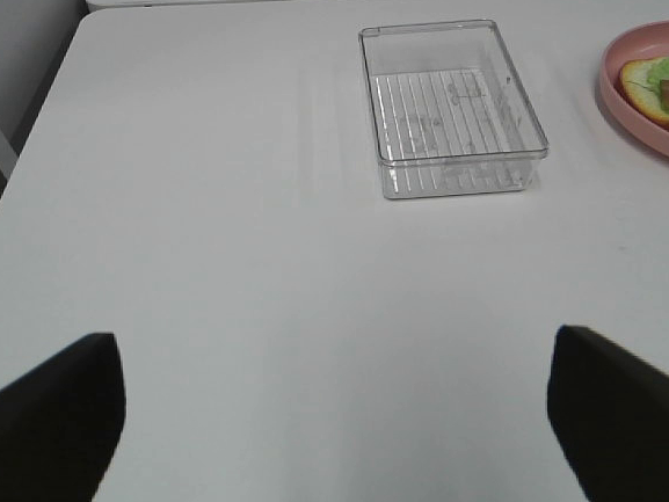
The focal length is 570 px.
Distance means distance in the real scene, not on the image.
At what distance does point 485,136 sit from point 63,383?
48.1cm

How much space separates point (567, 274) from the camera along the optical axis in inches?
16.86

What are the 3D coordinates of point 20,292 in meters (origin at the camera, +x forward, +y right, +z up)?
(0.434, -0.235, -0.031)

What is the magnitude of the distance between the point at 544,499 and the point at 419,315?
0.134m

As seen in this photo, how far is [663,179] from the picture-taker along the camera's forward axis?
1.583ft

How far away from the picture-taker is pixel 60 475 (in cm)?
9.8

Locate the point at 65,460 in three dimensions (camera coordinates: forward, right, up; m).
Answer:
(0.099, -0.045, -0.035)

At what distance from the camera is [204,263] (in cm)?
44.5

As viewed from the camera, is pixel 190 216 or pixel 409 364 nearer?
pixel 409 364

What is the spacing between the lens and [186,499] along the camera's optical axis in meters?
0.342

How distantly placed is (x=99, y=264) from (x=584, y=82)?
0.481m

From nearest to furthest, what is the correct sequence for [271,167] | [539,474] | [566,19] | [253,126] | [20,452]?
[20,452] < [539,474] < [271,167] < [253,126] < [566,19]

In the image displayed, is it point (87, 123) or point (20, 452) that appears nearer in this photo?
point (20, 452)

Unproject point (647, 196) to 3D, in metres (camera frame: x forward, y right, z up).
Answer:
(0.472, 0.257, 0.045)

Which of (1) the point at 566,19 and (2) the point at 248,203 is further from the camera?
(1) the point at 566,19

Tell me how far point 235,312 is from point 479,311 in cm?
17.4

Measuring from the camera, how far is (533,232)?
0.453 metres

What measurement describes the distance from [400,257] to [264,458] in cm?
17.5

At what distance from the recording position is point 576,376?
111mm

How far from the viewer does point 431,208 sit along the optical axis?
1.550 feet

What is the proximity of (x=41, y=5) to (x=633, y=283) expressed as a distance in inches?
26.31

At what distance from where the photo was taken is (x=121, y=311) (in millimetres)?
421

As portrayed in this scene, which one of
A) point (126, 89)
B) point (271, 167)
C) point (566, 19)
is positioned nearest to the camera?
point (271, 167)
